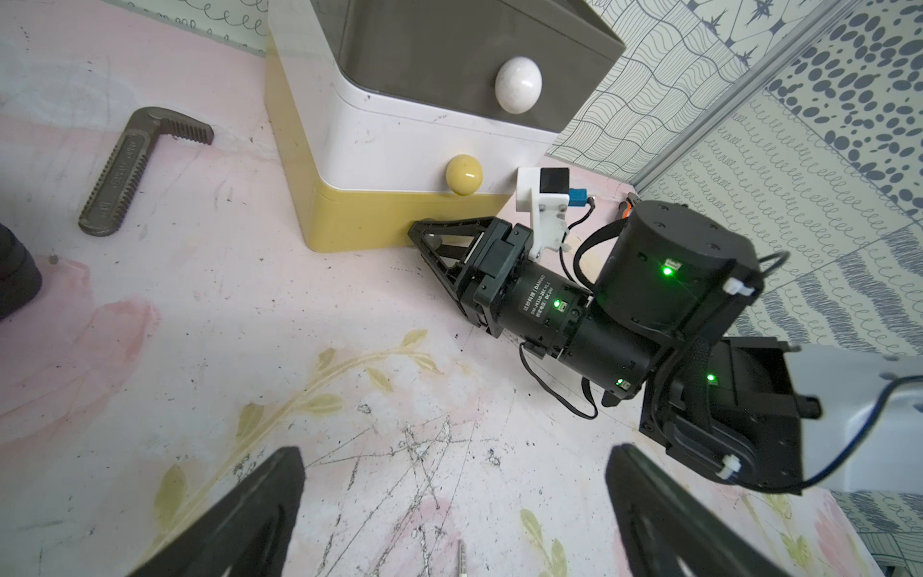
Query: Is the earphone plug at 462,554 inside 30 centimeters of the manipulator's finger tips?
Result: yep
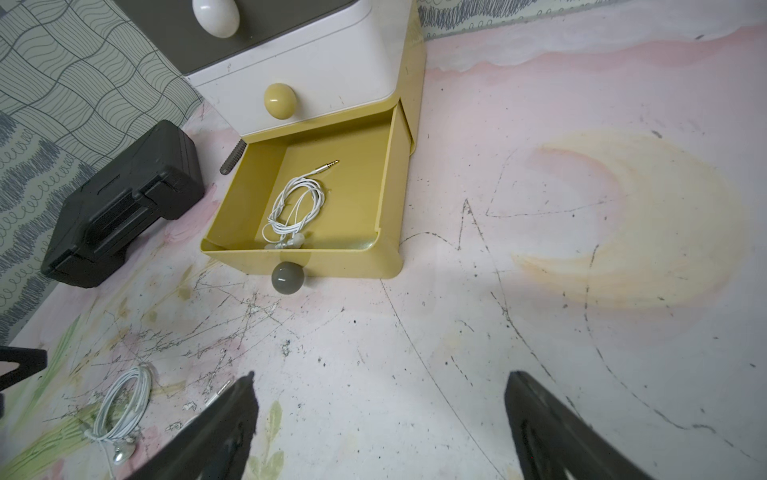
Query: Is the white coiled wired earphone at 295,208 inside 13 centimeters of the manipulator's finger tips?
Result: nope
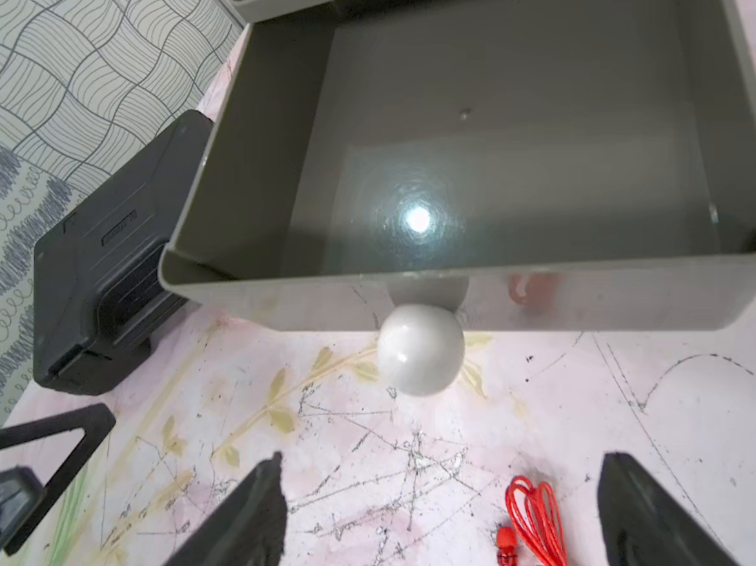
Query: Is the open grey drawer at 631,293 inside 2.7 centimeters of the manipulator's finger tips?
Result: nope
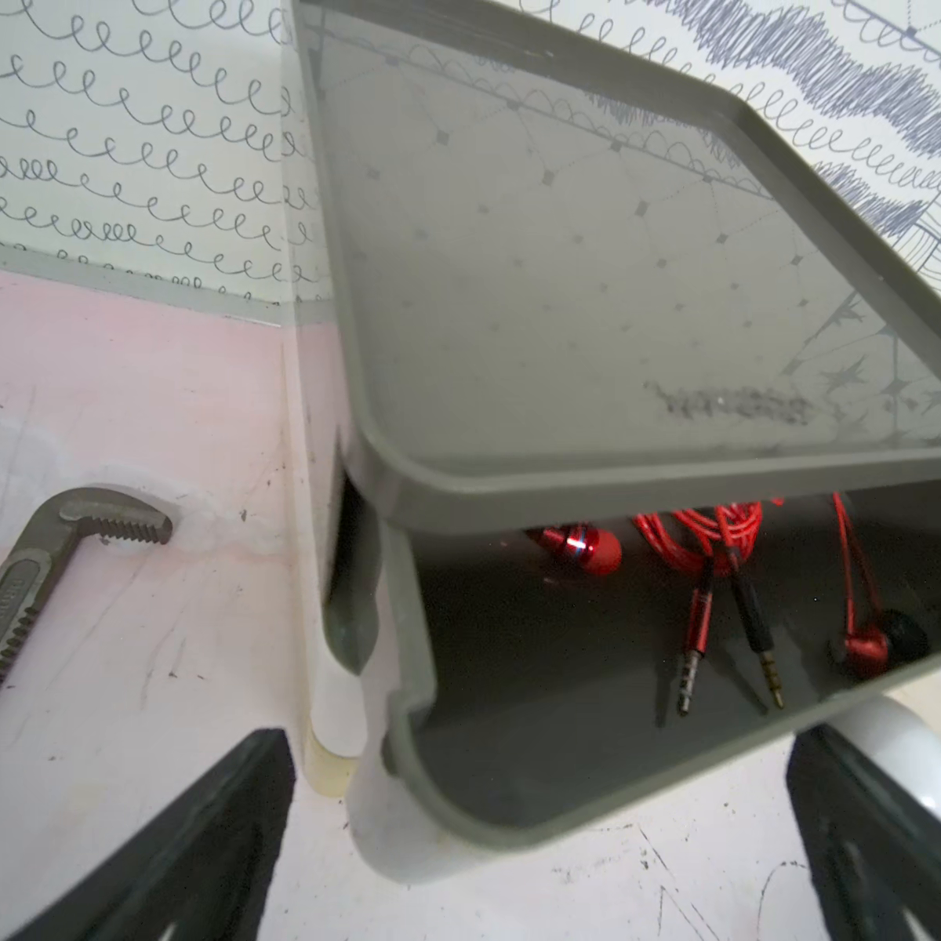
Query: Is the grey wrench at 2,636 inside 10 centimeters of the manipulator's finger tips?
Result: nope
